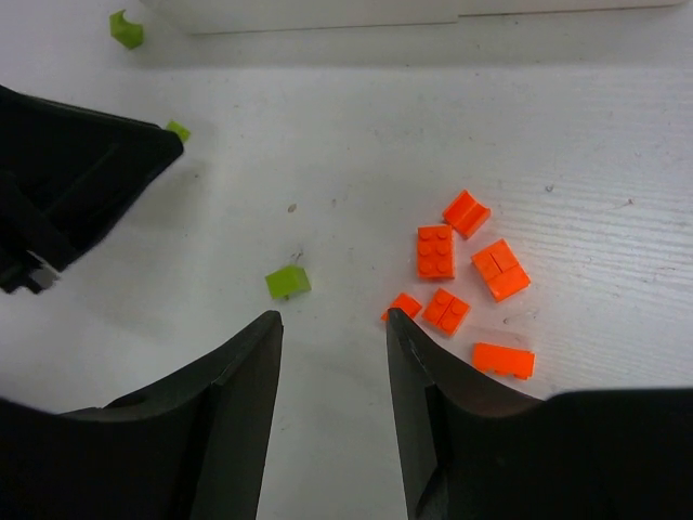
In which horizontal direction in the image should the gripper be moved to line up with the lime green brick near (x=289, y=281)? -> left
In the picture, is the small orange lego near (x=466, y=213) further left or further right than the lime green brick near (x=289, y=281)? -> right
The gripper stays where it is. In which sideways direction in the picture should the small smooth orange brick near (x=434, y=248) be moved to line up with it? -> left
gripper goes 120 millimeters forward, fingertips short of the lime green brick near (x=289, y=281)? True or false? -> false
